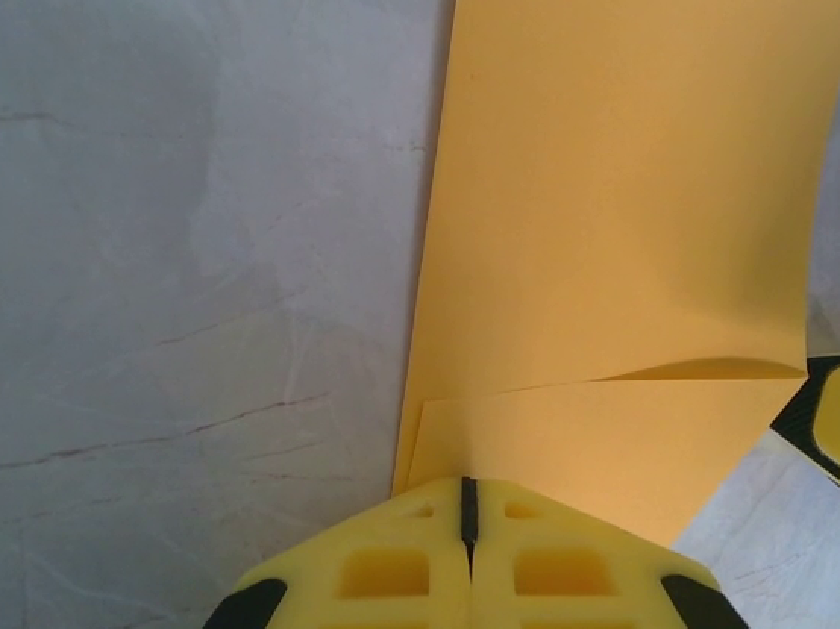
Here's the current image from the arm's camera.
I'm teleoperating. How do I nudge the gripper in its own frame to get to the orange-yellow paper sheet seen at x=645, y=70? Right: 2.8 cm, up: 6.2 cm and forward: 3.1 cm.
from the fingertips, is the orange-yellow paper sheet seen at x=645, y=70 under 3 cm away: Nope.
